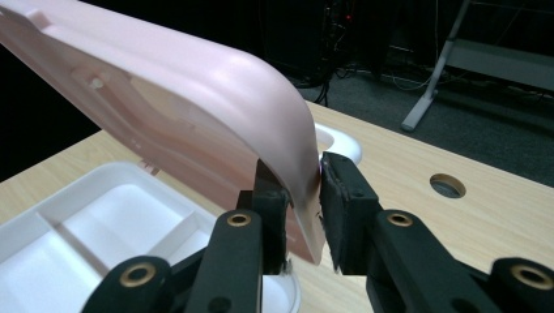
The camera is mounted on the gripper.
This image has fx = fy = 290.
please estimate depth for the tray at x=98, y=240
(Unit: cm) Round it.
~23 centimetres
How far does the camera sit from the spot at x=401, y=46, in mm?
~1961 millimetres
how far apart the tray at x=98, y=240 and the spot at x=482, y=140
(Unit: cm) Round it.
~175 centimetres
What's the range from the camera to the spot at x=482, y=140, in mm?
~1473 millimetres
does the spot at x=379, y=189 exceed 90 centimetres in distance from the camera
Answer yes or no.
No
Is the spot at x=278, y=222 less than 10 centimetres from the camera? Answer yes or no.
Yes
